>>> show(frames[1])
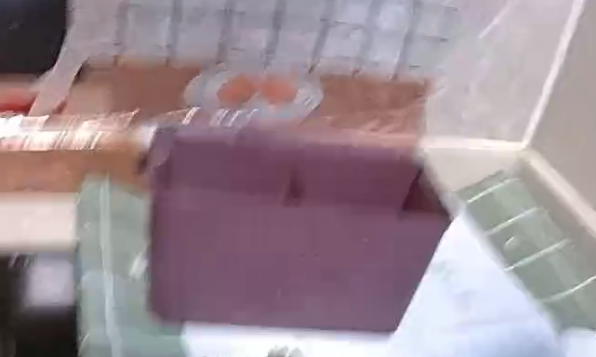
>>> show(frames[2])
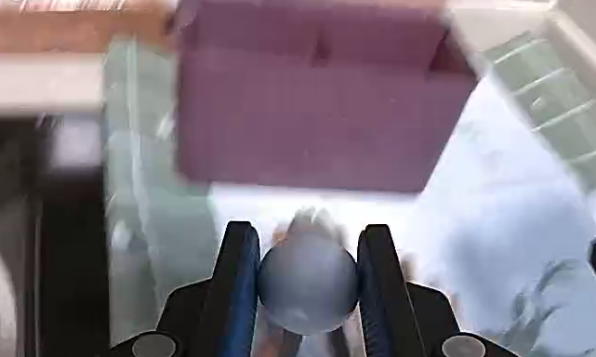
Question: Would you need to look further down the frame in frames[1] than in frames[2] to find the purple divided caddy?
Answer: Yes.

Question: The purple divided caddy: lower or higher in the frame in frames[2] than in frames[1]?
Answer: Higher.

